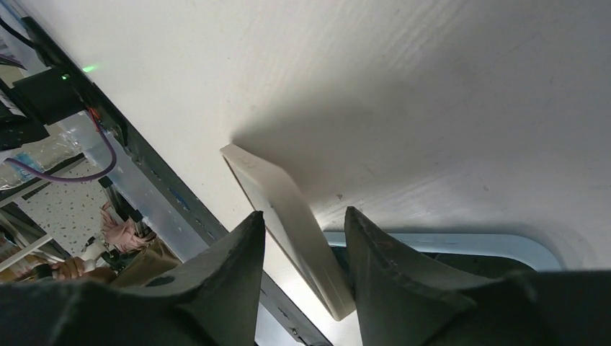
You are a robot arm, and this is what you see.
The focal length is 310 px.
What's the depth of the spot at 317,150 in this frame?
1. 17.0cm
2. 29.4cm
1.
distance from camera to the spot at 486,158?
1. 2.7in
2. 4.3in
2.
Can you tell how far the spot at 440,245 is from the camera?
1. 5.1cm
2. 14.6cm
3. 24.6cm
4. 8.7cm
2.
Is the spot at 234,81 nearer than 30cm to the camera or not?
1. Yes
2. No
1.
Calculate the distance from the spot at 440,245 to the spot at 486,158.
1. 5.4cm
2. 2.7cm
1.
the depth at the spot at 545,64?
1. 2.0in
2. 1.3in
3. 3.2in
3.
